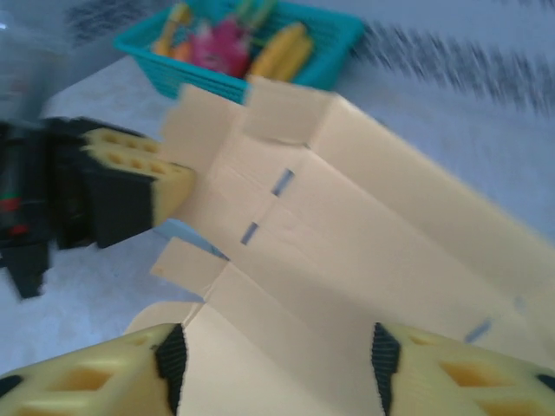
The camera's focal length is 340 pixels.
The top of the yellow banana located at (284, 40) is 9.3 centimeters above the table.
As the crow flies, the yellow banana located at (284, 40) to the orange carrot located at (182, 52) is 18.3 centimeters.
